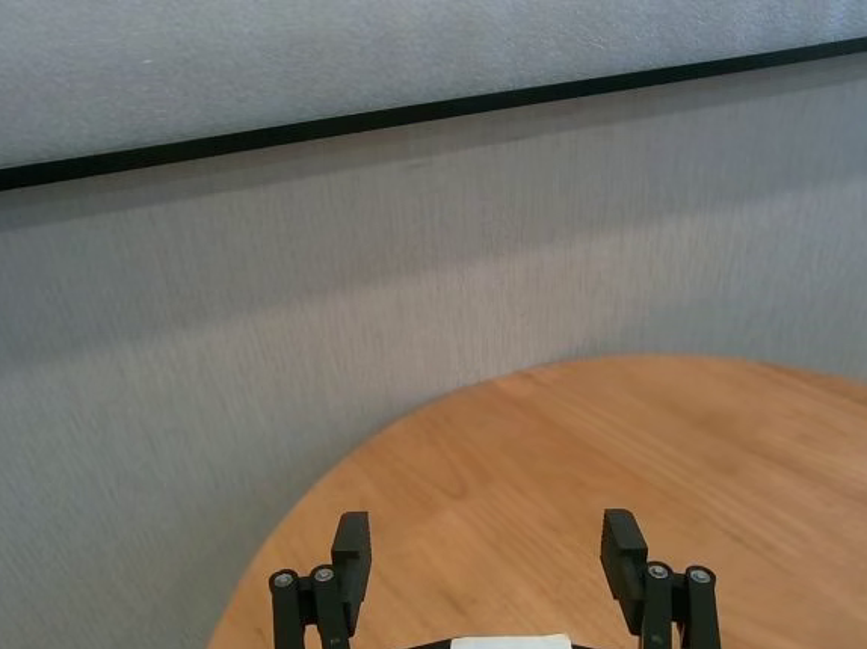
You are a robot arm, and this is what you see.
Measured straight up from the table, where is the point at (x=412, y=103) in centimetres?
It's 24.9 centimeters up.
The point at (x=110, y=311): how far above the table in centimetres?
Its height is 14.7 centimeters.
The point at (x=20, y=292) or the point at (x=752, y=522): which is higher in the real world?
It's the point at (x=20, y=292).
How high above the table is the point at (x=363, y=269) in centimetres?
It's 13.4 centimeters up.
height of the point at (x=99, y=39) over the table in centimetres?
Its height is 30.6 centimeters.
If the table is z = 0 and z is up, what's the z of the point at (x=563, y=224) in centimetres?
It's 13.3 centimeters up.
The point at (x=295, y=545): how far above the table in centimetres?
Its height is 0.0 centimeters.
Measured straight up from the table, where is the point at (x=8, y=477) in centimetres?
Its height is 3.9 centimeters.
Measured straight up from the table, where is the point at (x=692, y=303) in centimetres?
It's 1.7 centimeters up.
